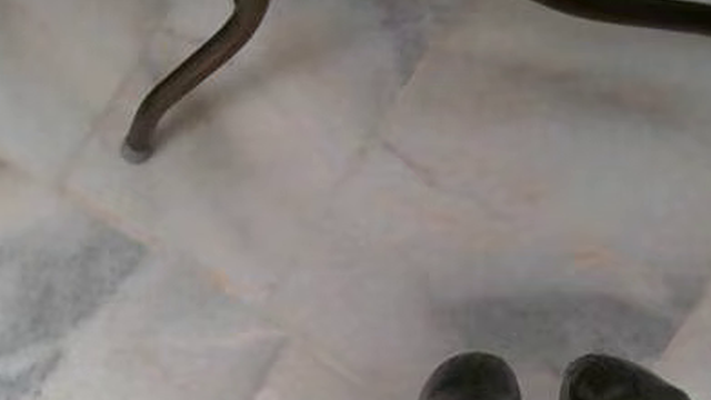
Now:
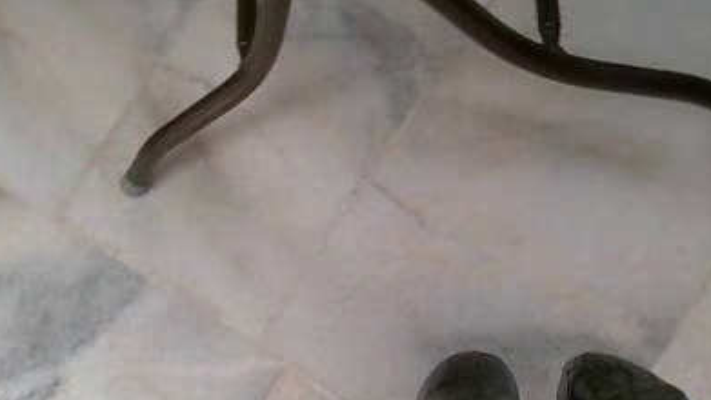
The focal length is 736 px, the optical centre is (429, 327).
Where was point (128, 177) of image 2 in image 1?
[127, 142]
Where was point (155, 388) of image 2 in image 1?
[157, 360]
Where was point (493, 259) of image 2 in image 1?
[508, 217]
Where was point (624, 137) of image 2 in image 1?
[647, 84]
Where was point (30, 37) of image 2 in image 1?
[30, 5]
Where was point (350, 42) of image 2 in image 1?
out of view
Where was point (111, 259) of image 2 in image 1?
[112, 228]
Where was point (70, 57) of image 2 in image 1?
[70, 24]
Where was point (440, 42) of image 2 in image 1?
out of view
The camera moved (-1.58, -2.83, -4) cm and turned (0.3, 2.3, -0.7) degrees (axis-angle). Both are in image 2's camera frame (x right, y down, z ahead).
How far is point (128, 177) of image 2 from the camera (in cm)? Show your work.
Match in image 1: (127, 142)
Lens distortion: small
With the camera's turn undone = (127, 142) rotated by (-0.3, -2.3, 0.7) degrees = (95, 139)
Parallax in y = 139 - 177 = -38 px
Pixels from centre = 139 - 327 = -188 px
Depth = (focal length * move down - pixels from centre * move ahead) / parallax = (736 * (-2.83) - (-188) * (-4)) / (-38) = (-2082.88 - 752) / (-38) = -2834.88 / (-38) = 74.6 cm
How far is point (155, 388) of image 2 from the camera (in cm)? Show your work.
Match in image 1: (157, 360)
Lens distortion: small
With the camera's turn undone = (157, 360) rotated by (-0.3, -2.3, 0.7) degrees = (122, 361)
Parallax in x = 122 - 155 = -33 px
Pixels from centre = 122 - 429 = -307 px
Depth = (focal length * move right - pixels from centre * move ahead) / parallax = (736 * (-1.58) - (-307) * (-4)) / (-33) = (-1162.88 - 1228) / (-33) = -2390.88 / (-33) = 72.5 cm
